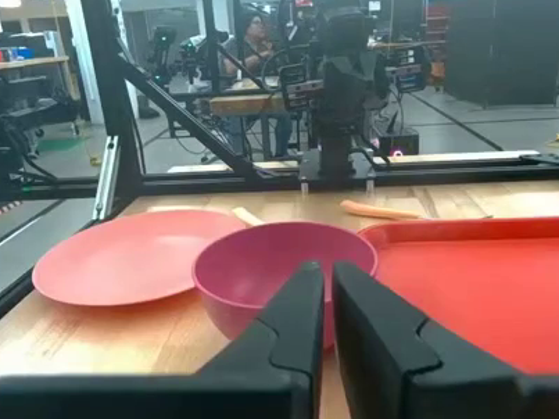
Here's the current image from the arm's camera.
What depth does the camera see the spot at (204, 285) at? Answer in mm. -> 367
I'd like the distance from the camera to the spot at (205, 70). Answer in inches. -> 91.8
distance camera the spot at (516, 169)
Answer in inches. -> 28.8
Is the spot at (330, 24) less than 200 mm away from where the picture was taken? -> No.
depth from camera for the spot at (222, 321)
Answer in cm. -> 33.0
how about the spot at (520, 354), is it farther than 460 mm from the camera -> No.
